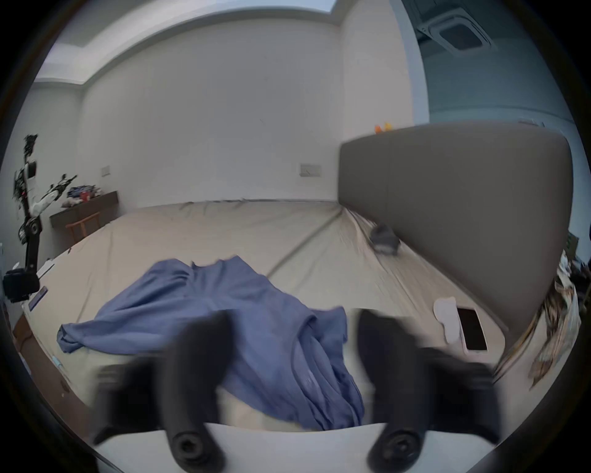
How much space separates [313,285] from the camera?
432 millimetres

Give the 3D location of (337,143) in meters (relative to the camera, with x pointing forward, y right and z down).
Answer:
(1.285, 0.349, -0.775)

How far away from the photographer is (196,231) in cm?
74.6

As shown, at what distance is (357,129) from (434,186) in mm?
832

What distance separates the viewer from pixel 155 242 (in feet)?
2.038

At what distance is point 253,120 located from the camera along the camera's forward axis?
1156mm

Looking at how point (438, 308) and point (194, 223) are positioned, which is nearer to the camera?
point (438, 308)

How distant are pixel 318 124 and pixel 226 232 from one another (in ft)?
3.673

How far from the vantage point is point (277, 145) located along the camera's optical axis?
125.9cm

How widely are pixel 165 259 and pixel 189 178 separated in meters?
1.045

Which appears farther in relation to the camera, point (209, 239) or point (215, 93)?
point (215, 93)

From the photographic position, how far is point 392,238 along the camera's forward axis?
53.6 cm

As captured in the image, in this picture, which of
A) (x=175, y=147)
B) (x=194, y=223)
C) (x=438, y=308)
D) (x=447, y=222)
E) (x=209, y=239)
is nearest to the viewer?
(x=438, y=308)

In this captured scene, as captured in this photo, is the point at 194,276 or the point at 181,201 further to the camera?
the point at 181,201

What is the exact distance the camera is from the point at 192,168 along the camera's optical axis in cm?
123.5

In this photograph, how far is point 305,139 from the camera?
4.141 feet

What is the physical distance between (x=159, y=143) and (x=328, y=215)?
5.092ft

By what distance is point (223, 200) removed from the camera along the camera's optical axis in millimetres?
1375

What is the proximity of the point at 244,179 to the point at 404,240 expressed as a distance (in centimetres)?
121.3

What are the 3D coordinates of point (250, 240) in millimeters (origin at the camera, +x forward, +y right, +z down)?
(678, -181, 14)

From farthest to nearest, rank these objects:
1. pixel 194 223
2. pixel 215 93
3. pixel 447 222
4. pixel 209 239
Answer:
pixel 215 93 → pixel 194 223 → pixel 209 239 → pixel 447 222

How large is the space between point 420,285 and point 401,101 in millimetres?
811

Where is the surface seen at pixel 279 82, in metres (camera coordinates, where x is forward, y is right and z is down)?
(1.041, -0.125, -1.235)
